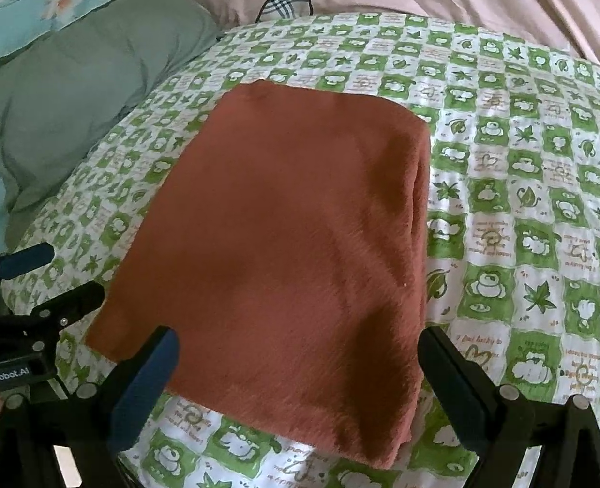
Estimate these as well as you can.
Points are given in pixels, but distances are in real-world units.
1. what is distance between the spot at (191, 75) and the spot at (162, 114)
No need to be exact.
100 mm.
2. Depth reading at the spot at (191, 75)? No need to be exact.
445 mm.
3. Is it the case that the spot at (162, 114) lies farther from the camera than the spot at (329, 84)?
Yes.
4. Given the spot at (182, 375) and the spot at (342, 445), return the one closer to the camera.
The spot at (342, 445).
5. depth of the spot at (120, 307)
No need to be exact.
193 mm.
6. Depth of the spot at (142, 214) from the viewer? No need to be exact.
292 mm.
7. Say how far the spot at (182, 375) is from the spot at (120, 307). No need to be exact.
80 mm.
